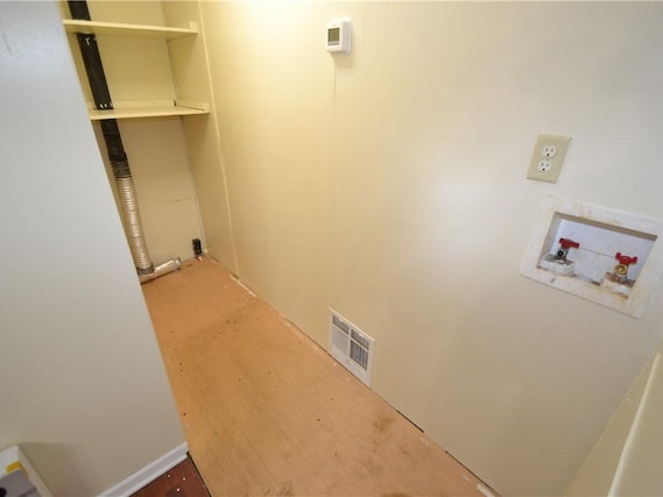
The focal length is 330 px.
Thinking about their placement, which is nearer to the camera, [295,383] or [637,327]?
[637,327]

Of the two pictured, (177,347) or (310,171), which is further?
(177,347)

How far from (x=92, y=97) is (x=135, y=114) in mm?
441

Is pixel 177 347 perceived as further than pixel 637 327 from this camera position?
Yes

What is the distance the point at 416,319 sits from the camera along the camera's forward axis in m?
1.41

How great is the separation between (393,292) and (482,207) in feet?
1.84

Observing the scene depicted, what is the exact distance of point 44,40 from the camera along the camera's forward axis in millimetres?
705

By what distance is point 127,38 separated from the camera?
224 centimetres

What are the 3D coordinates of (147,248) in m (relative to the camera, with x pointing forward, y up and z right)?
(2.76, 0.00, -1.57)

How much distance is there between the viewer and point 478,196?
3.49 feet

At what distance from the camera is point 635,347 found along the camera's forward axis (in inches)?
34.4

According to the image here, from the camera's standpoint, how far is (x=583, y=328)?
3.13 ft

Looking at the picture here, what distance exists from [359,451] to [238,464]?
544 millimetres

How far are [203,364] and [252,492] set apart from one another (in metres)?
0.81

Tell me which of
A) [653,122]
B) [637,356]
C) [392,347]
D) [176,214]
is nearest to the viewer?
[653,122]

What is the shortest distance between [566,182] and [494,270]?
339 mm

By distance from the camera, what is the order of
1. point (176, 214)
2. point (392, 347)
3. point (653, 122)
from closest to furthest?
1. point (653, 122)
2. point (392, 347)
3. point (176, 214)

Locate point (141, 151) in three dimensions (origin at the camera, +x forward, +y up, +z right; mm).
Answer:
(2531, 756, -1488)

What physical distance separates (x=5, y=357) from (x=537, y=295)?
1.54 m

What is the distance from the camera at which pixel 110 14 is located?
2.14 metres

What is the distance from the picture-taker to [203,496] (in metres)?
1.31

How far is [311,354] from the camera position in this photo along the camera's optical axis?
204 cm

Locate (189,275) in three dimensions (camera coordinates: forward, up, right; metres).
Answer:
(2.85, -0.24, -1.25)
